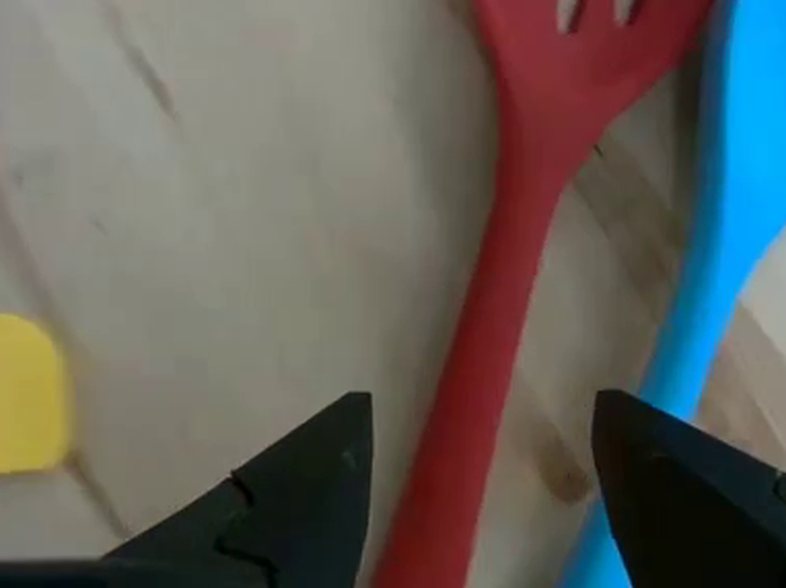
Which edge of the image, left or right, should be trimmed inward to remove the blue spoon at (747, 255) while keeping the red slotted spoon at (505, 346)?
right
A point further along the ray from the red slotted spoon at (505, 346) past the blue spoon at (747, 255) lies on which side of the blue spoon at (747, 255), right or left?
right
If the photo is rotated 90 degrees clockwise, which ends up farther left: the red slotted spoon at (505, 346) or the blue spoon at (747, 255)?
the red slotted spoon
